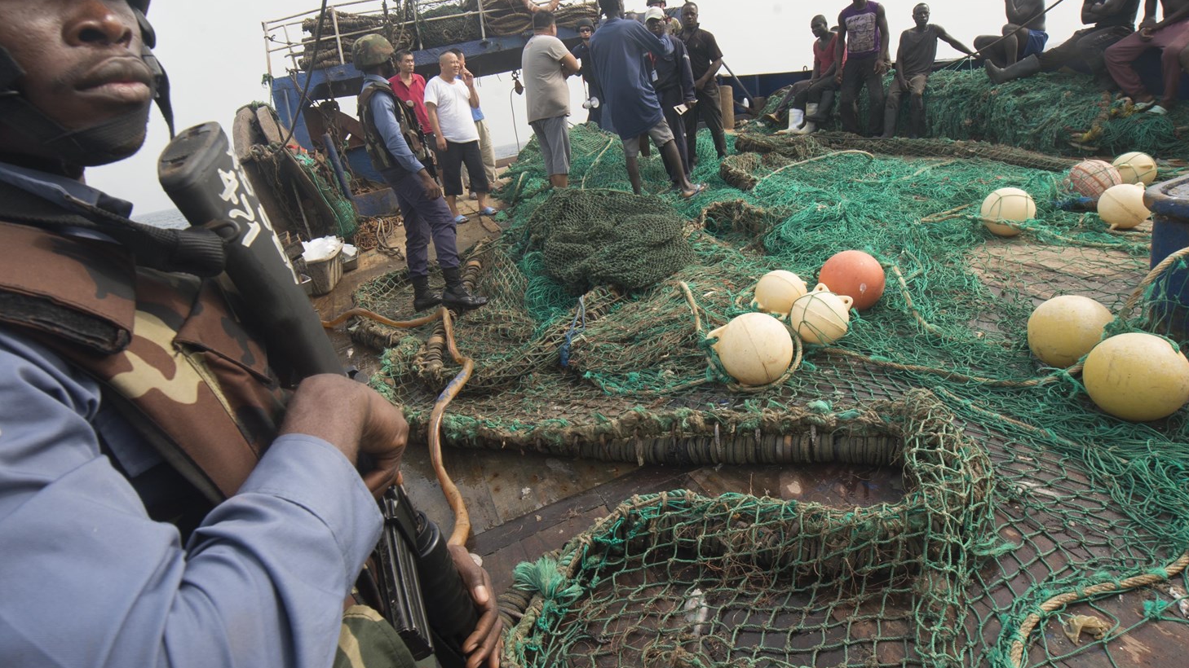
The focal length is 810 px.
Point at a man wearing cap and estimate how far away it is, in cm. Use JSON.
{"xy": [412, 178], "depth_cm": 458.8}
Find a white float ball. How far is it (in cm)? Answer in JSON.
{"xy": [1138, 375], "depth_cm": 233.4}
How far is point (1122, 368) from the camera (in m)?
2.358
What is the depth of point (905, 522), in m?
1.906
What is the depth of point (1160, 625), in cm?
178.4
